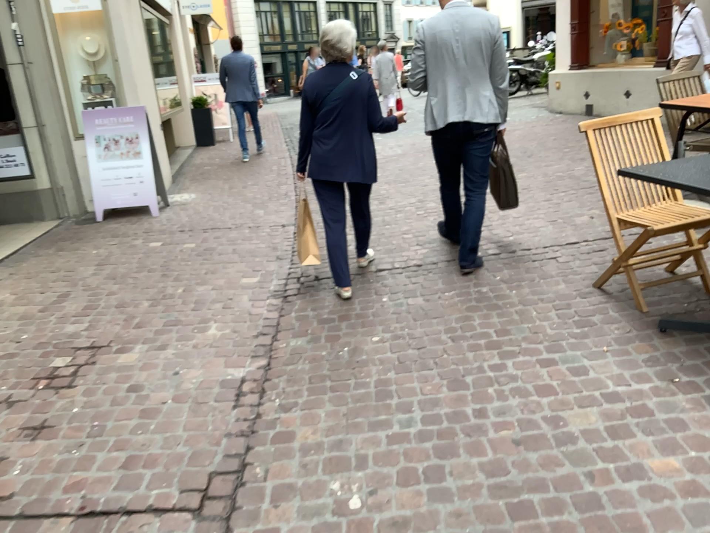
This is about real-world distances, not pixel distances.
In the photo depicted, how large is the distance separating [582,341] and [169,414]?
6.26 ft

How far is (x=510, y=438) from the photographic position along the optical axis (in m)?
2.17

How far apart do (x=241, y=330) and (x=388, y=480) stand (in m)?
1.57

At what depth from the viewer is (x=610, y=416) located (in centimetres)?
221

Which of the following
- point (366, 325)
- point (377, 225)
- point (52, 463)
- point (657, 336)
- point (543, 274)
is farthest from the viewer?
point (377, 225)

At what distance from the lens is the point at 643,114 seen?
319 cm

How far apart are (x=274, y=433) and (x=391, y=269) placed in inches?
71.7

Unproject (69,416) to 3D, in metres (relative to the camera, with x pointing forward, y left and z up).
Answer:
(2.65, 1.25, -0.67)

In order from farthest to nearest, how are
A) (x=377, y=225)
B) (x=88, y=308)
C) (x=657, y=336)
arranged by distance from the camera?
1. (x=377, y=225)
2. (x=88, y=308)
3. (x=657, y=336)

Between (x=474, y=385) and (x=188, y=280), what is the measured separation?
2.41m

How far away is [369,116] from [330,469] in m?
2.11

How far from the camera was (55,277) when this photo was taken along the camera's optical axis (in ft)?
14.5

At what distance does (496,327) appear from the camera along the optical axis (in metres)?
2.99

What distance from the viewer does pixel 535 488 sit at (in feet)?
6.31

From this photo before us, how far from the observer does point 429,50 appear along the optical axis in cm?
343

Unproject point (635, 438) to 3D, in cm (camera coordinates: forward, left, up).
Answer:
(208, -101, -61)

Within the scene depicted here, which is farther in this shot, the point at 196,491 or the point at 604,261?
the point at 604,261

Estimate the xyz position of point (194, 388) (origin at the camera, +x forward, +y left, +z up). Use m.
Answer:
(2.81, 0.74, -0.58)

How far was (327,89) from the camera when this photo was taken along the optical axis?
11.1 ft

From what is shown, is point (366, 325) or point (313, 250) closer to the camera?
point (366, 325)

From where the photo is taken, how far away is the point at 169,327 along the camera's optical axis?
348cm

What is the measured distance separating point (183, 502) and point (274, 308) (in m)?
1.67

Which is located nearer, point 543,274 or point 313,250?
point 543,274
